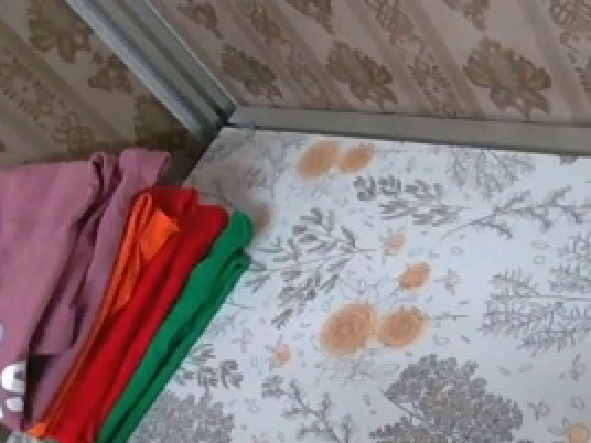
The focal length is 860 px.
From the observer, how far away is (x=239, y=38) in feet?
2.492

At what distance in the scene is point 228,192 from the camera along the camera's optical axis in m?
0.742

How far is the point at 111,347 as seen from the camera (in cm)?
61.4

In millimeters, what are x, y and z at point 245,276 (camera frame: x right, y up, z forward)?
(-38, -43, 660)

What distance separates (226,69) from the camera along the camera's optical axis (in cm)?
82.3

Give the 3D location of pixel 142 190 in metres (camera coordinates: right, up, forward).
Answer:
(-0.110, 0.021, 0.624)

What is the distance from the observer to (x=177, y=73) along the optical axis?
2.751ft

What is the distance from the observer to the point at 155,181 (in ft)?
2.056

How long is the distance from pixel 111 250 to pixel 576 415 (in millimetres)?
337

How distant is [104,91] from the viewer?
813mm

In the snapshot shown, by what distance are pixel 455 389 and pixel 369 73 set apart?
11.53 inches

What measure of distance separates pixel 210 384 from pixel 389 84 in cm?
27.0

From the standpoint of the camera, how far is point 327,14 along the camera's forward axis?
65.2 cm

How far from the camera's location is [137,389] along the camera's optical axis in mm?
620

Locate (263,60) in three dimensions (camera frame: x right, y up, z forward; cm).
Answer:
(-2.8, 13.8, 76.6)
